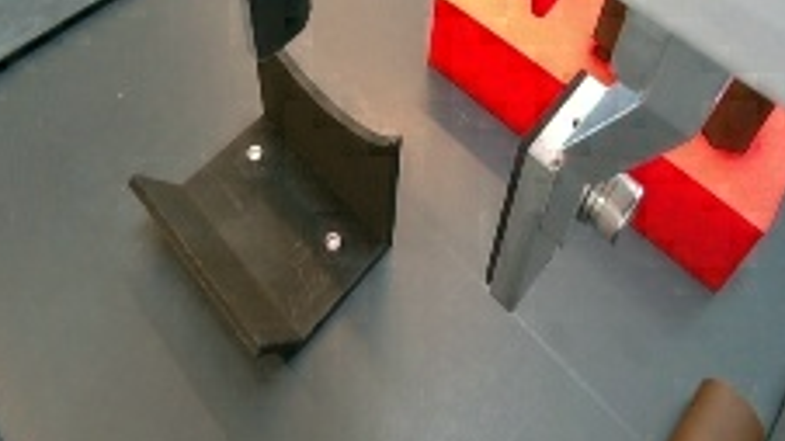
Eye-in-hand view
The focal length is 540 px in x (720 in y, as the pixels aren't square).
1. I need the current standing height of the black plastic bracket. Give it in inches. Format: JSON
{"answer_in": 2.4}
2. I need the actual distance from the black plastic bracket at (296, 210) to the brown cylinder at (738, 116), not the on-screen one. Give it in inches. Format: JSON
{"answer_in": 10.3}
